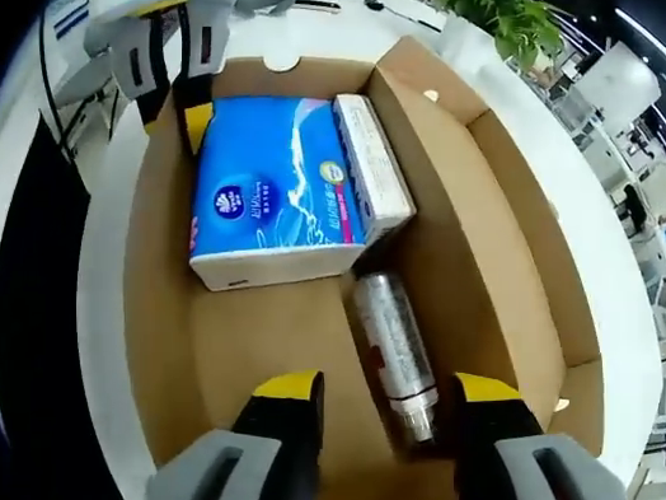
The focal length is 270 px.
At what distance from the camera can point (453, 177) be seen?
5.90 inches

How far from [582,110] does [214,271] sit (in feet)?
11.625

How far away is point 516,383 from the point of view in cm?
9.2

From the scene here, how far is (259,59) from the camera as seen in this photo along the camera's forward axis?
0.153m

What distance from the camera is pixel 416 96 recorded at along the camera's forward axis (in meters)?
0.194

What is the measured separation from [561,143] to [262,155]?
2.719 ft

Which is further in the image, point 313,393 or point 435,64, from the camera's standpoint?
point 435,64

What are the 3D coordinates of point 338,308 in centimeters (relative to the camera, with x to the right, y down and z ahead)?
(0.4, 4.1, 18.4)

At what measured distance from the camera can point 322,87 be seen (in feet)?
0.606

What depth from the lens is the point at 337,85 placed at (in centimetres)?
18.6

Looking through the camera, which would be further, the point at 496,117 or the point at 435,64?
the point at 496,117

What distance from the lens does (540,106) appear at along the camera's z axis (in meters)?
0.635

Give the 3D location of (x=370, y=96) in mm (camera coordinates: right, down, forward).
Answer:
(25, -123, 188)

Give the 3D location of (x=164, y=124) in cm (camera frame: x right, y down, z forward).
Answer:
(-10.2, -7.2, 12.2)

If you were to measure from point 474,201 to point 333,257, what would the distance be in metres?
0.100

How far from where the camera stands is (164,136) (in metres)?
0.125

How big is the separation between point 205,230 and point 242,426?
0.093 metres

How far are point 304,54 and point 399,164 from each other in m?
0.313

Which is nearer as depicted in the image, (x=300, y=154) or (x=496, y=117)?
(x=300, y=154)

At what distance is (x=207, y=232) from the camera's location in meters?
0.126

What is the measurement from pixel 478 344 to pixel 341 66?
21.0 cm

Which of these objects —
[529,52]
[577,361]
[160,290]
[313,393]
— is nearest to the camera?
[313,393]

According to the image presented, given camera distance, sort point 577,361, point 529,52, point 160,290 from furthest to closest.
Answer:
point 529,52, point 577,361, point 160,290
